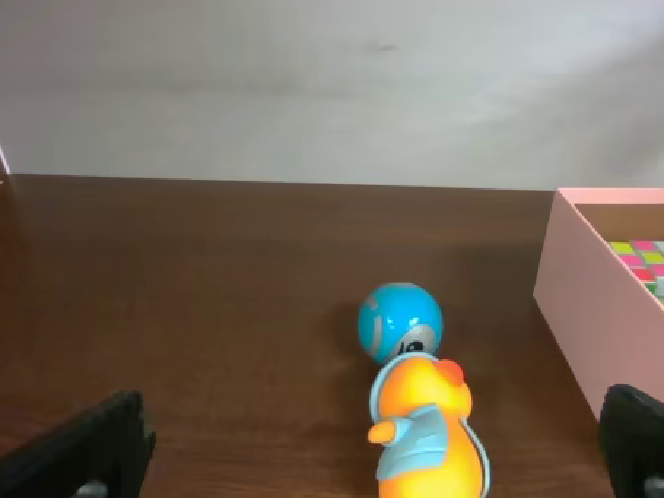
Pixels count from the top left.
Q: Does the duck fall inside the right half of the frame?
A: yes
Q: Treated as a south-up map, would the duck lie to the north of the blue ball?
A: yes
